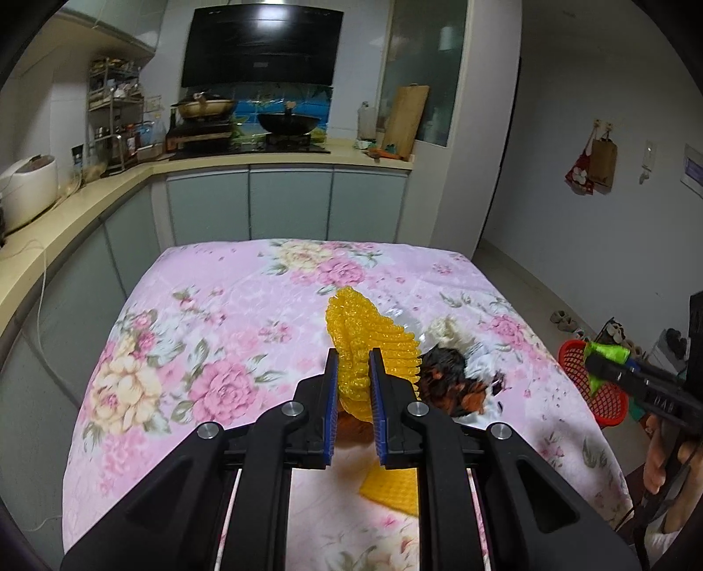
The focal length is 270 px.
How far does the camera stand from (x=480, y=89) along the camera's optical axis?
76.4 centimetres

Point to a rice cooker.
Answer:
(29, 189)

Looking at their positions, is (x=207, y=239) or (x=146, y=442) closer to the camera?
(x=146, y=442)

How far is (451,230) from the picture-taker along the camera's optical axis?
115.3cm

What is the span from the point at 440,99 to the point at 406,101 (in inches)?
9.86

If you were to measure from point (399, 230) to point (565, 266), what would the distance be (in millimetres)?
1475

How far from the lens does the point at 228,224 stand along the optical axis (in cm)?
107.2

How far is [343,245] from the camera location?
521mm

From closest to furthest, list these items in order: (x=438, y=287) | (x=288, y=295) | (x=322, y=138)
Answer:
(x=288, y=295) → (x=438, y=287) → (x=322, y=138)

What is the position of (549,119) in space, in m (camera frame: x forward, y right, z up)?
(1.401, 1.617, 1.399)

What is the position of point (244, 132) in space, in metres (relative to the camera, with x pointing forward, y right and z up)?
(1.293, -0.612, 0.923)

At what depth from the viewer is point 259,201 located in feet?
3.492

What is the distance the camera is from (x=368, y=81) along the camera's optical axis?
4.311 ft

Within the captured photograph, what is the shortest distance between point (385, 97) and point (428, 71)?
0.469 metres

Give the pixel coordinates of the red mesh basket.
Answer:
(585,391)

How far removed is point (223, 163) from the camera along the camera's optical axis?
0.915m

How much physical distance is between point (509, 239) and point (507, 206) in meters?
0.305

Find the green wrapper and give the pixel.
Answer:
(606, 352)

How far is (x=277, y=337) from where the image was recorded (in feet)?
1.050

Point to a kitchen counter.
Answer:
[66,211]

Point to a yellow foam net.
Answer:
(360, 325)

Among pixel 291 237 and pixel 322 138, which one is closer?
pixel 291 237
